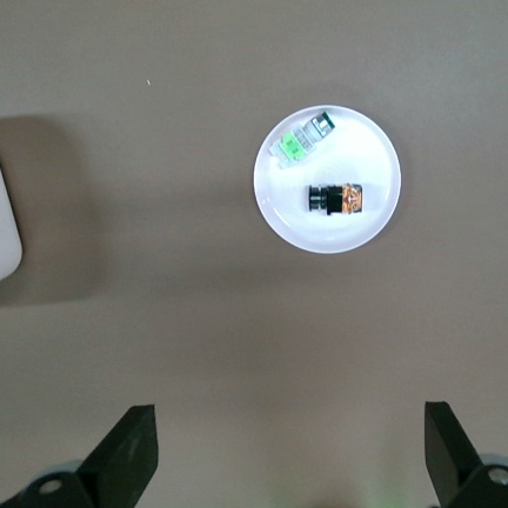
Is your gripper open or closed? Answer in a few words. It is open.
Is the point at [334, 199] to the gripper's left or to its right? right
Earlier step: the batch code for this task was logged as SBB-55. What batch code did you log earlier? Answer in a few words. SBB-55
Should you shift left or right to be lined up with the plate at [378, 224]? right
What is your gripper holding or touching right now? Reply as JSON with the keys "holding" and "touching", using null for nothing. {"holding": null, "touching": null}
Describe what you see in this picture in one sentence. A round white plate holding two small containers, one clear and white with a green label and one dark with an orange patterned label, sits on a plain grey-brown surface, with two black gripper fingers at the bottom and part of a white object at the left edge.
